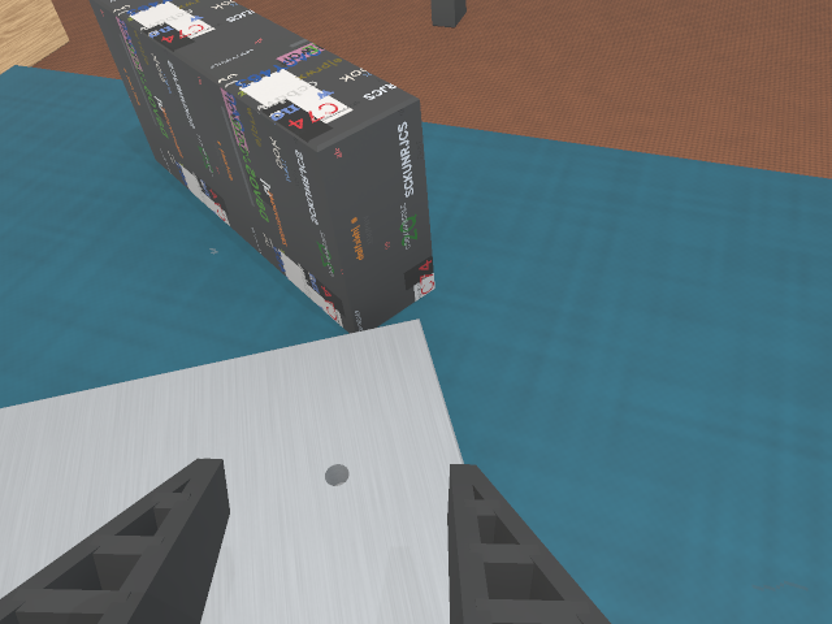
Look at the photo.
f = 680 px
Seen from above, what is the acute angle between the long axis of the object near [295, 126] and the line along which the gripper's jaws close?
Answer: 48°
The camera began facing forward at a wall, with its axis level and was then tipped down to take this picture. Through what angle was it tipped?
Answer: 46°
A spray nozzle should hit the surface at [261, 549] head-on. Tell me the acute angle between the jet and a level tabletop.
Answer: 90°
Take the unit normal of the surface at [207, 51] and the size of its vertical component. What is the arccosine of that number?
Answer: 0°
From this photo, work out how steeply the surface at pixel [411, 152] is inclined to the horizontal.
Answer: 90°
